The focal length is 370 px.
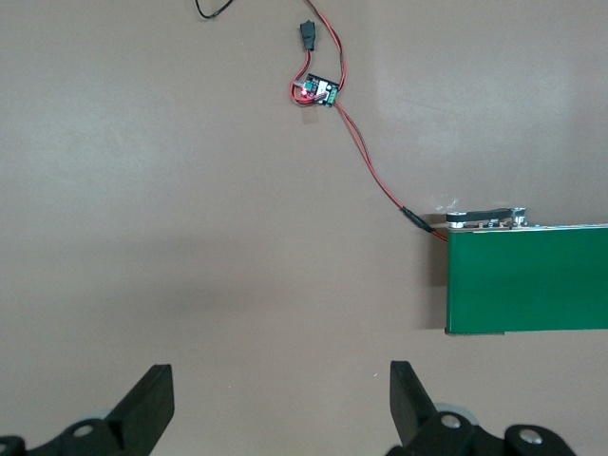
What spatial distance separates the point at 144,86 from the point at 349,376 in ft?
1.854

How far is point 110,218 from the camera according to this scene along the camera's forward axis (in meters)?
0.587

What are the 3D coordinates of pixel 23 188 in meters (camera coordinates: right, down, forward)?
(-0.453, -0.070, 0.582)

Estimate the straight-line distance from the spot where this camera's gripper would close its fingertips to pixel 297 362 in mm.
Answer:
481

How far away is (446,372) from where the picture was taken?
0.615 meters

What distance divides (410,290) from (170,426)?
18.95 inches

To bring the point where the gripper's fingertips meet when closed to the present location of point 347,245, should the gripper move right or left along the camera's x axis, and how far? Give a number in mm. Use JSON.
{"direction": "right", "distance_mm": 74}

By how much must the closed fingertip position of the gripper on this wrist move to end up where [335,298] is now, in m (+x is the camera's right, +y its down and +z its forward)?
(0.057, 0.046, 0.434)

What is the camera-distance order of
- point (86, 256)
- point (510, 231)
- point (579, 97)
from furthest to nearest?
1. point (86, 256)
2. point (579, 97)
3. point (510, 231)

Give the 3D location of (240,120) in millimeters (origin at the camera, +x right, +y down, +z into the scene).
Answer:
(-100, -170, 556)

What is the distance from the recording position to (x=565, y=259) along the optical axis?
0.505m

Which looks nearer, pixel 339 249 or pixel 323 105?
pixel 323 105

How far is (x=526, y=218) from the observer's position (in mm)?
568

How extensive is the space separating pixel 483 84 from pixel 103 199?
608mm

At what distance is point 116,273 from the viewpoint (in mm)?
602

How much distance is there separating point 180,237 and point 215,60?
27.5 centimetres

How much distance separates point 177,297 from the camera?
1.987 ft

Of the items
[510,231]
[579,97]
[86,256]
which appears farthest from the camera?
[86,256]

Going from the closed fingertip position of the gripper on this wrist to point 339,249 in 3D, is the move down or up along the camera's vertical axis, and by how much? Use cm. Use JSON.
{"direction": "up", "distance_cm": 3.5}

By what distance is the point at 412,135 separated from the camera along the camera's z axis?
55.4 centimetres

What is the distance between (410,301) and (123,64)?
0.577 meters

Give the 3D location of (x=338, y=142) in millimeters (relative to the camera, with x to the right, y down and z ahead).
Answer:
(48, -135, 558)

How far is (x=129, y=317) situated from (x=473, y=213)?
1.858 feet

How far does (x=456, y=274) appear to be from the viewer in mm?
517

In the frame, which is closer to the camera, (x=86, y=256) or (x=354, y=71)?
(x=354, y=71)

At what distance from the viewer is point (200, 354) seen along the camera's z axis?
2.038 feet

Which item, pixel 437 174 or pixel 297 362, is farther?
pixel 297 362
